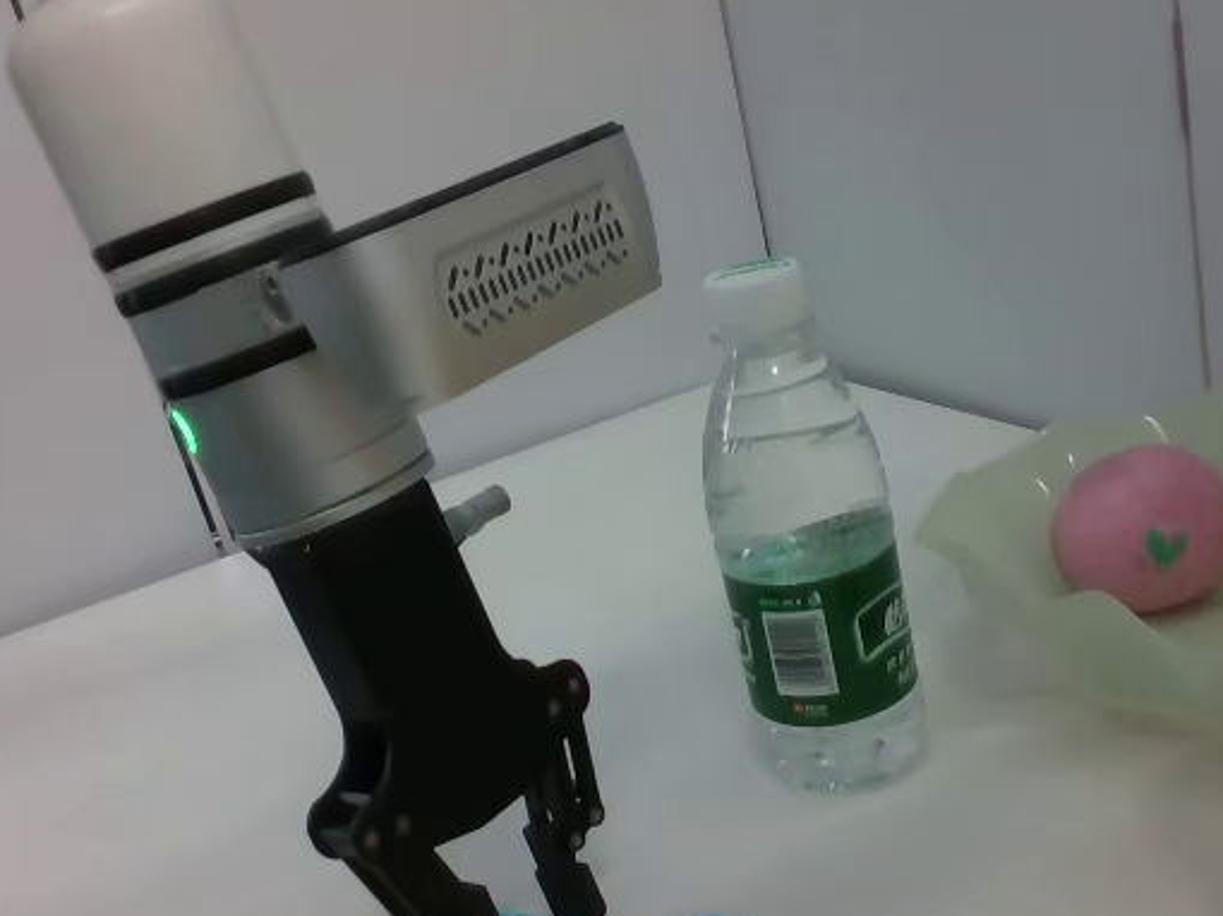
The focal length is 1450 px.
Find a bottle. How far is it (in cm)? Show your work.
Location: (809, 579)
Edge pixels: (757, 261), (845, 789)
Apparent size = √((845 − 757)² + (789 − 261)²) = 535 px
True size ≈ 17.9 cm
Distance = focal length × true size ÷ apparent size = 1450 × 17.9 ÷ 535 = 48.5 cm
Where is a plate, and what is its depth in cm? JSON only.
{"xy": [1022, 588], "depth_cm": 54.3}
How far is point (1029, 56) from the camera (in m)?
0.692
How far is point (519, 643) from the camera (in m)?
0.669
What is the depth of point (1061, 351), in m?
0.753
